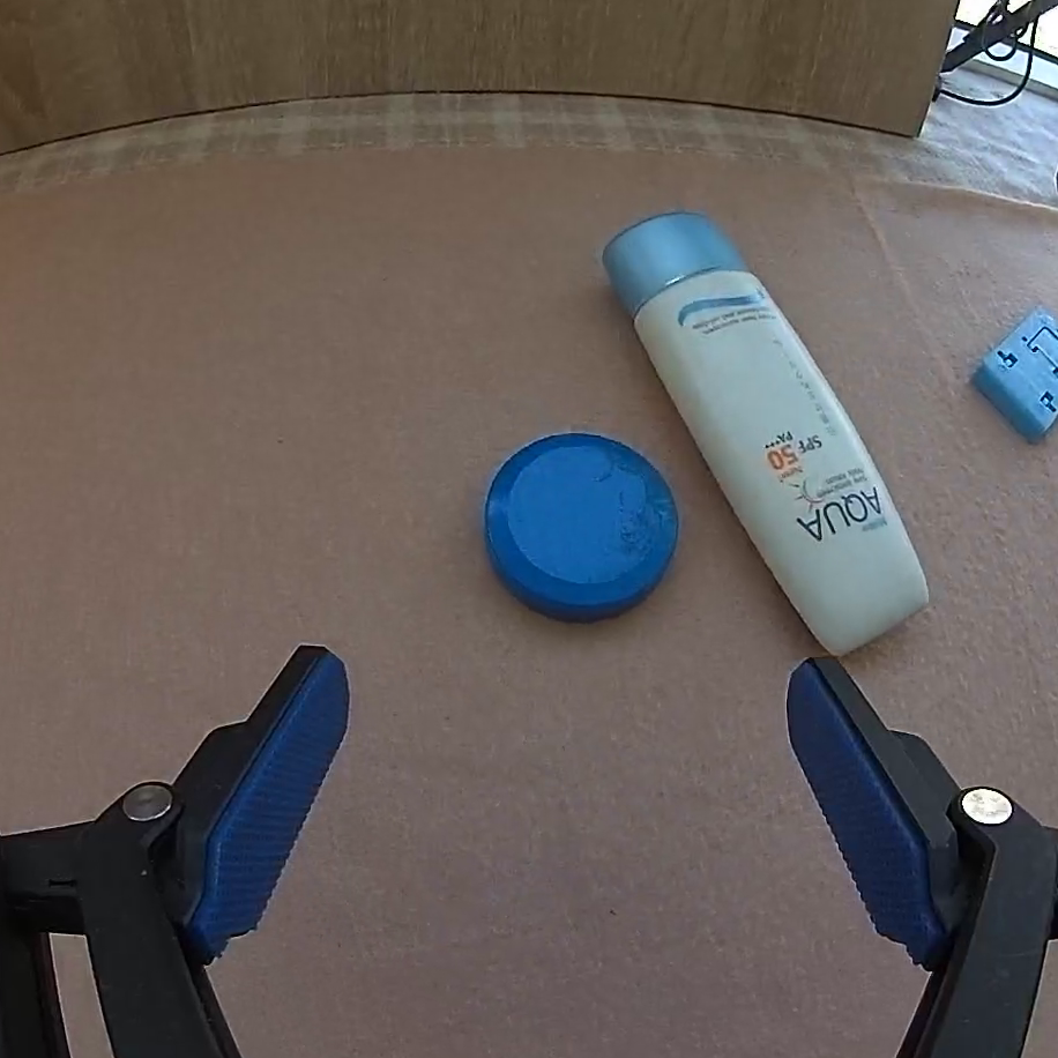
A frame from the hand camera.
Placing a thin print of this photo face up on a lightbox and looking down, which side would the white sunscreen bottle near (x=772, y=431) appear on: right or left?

right

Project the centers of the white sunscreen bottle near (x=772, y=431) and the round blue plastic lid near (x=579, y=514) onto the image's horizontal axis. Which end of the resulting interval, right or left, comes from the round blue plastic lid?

left

